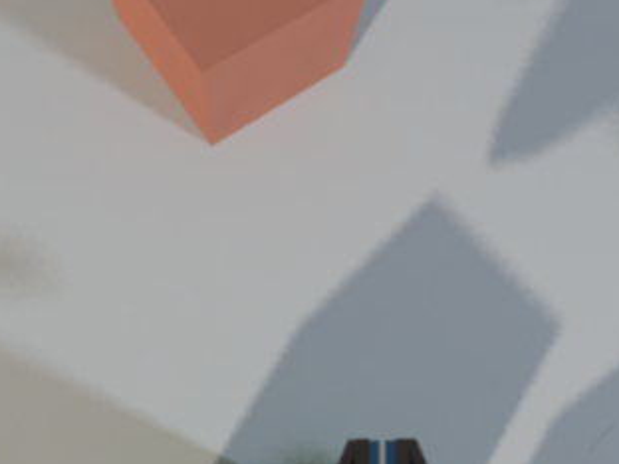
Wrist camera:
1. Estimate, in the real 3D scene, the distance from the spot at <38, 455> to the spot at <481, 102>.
approximately 0.149 m
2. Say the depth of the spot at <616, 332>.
approximately 0.187 m
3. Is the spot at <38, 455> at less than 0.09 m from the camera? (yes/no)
no
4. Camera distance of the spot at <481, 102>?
approximately 0.199 m
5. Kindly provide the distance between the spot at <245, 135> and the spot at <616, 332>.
approximately 0.118 m
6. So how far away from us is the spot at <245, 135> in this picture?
approximately 0.190 m
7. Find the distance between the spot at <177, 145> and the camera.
approximately 0.188 m
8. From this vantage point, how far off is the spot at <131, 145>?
approximately 0.187 m
